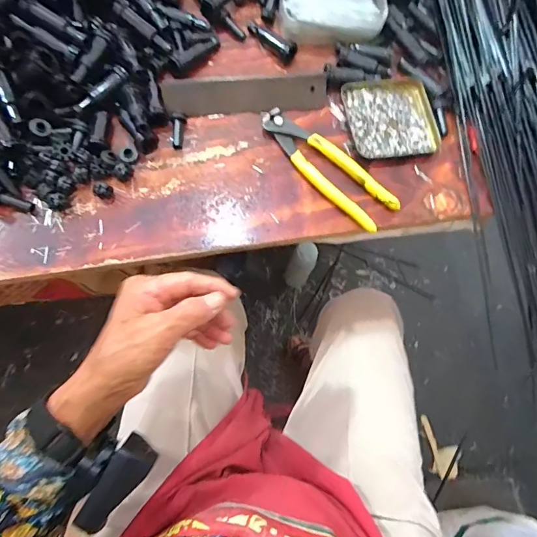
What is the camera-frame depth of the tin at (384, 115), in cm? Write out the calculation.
Edges: (345, 120), (436, 120)
Actual span across the view ≈ 10.2 cm
Span in the image = 436 - 345 = 91 px
Focal length ≈ 410 px
Distance = focal length × actual span / span in the image = 410 × 10.2 / 91 = 46.0 cm
